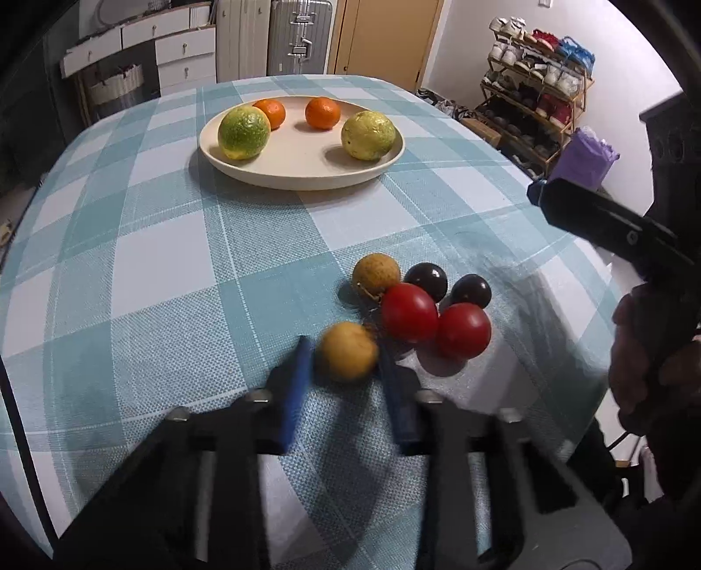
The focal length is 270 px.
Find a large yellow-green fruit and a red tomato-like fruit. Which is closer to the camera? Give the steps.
Large yellow-green fruit: pixel (244, 127), depth ≈ 19.7 cm
Red tomato-like fruit: pixel (410, 313), depth ≈ 13.1 cm
Compare the depths: 13.1 < 19.7
Closer to the camera: red tomato-like fruit
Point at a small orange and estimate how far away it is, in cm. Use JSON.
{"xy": [322, 112], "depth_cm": 27.1}
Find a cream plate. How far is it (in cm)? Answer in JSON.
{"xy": [300, 157], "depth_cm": 24.8}
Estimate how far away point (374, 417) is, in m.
0.124
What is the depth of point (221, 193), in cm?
20.7
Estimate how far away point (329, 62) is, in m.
1.974
